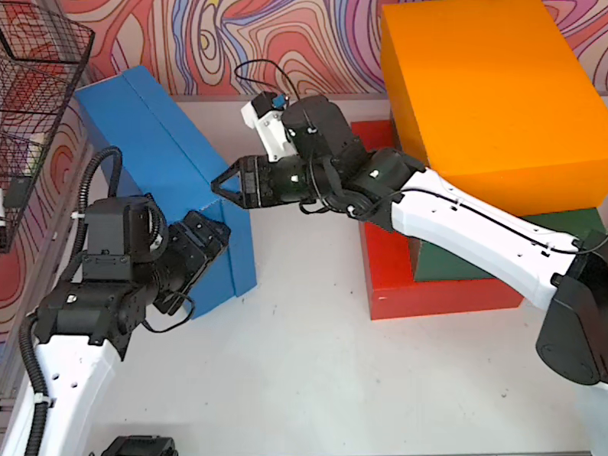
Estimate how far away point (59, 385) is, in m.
0.47
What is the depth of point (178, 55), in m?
1.19
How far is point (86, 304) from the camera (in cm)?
52.0
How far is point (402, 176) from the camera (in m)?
0.61
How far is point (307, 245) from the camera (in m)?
1.01
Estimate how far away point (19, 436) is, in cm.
44.2
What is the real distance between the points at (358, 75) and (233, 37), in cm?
28.0
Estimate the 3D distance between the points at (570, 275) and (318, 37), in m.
0.78
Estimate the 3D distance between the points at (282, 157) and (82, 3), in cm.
61.9
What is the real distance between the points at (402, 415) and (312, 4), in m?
0.74
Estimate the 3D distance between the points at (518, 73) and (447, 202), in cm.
29.3
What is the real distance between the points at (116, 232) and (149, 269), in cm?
7.6
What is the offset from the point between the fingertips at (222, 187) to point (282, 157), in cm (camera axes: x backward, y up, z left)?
5.5, 4.1, -8.8
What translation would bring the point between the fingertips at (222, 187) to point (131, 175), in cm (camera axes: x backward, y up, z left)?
0.0, 1.6, 12.5
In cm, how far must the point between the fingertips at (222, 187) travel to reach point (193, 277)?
13.8
